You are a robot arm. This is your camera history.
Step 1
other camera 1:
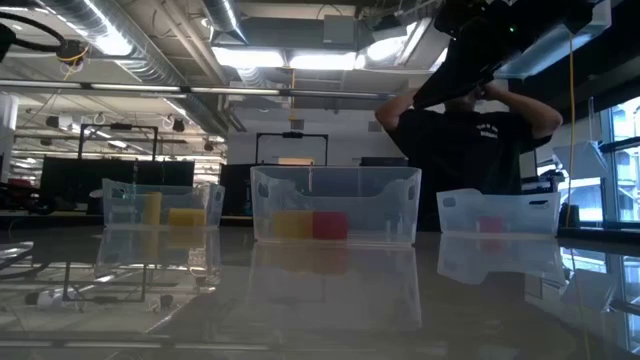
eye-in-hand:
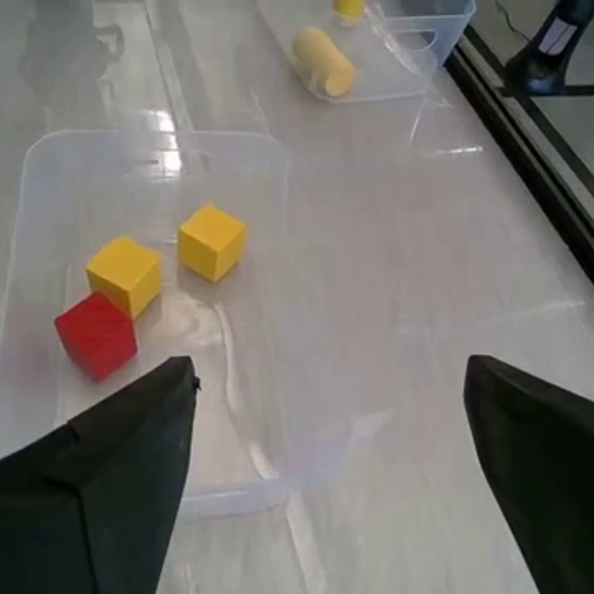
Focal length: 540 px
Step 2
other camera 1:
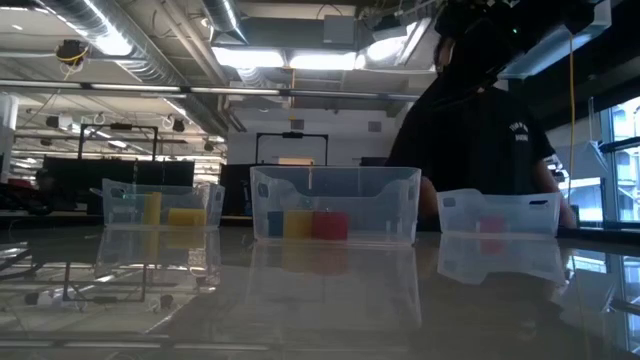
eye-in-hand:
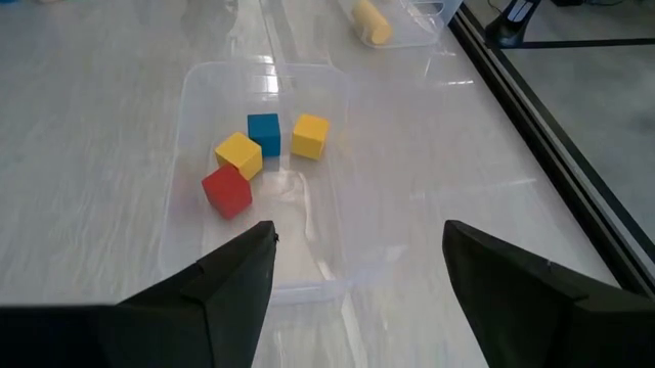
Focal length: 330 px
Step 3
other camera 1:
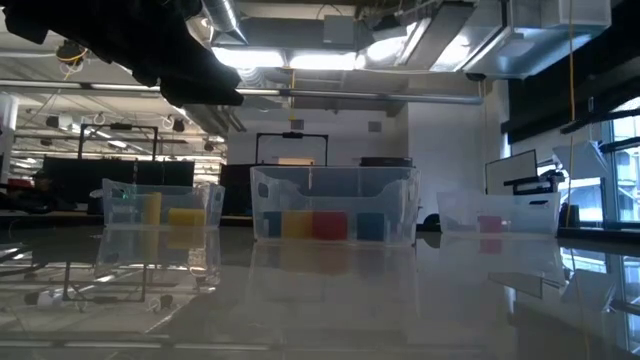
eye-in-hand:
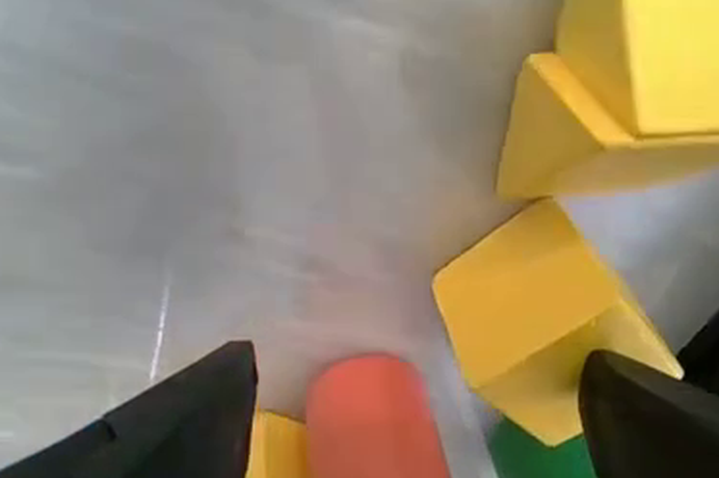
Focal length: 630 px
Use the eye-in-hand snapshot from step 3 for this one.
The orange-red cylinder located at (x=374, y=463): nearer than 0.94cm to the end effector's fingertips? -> No
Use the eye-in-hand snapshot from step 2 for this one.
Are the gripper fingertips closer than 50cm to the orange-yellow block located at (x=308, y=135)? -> Yes
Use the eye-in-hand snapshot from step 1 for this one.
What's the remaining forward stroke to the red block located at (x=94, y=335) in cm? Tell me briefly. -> It's 15.1cm.
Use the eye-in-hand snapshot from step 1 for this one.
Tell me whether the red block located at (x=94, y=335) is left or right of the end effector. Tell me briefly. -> Pretty sure it's left.
